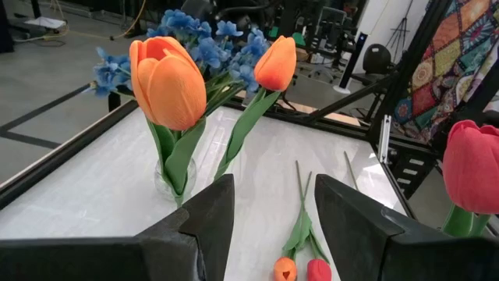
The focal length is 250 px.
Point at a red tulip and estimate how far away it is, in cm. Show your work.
Location: (472, 151)
Edge pixels: (470, 121), (470, 211)
Size in the image = 211 - 121 = 90 px
Physical size ≈ 4.5 cm
Depth = focal length · physical size / size in the image = 250 · 4.5 / 90 = 12.5 cm
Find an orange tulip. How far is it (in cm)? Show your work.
Location: (167, 77)
Edge pixels: (159, 37), (176, 129)
Size in the image = √((176 - 159)² + (129 - 37)²) = 94 px
Physical size ≈ 4.3 cm
Depth = focal length · physical size / size in the image = 250 · 4.3 / 94 = 11.4 cm
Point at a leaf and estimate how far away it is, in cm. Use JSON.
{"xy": [177, 161], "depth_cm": 16.4}
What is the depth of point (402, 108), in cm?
354.2
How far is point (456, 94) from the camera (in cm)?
266.2
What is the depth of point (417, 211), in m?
2.061
